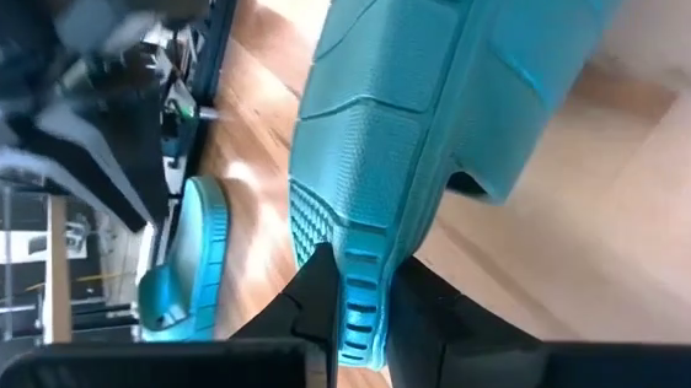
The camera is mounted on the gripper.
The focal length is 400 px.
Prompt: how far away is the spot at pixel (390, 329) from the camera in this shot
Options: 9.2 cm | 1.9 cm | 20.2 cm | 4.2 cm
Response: 9.2 cm

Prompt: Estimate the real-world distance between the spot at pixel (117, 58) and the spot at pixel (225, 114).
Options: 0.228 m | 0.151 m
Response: 0.228 m

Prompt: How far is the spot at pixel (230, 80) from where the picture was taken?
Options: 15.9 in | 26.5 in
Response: 15.9 in

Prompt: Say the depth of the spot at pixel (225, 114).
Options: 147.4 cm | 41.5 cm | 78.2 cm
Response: 41.5 cm

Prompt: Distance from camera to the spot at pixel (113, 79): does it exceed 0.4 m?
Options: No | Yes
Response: No

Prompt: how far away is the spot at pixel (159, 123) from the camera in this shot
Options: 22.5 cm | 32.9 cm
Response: 22.5 cm

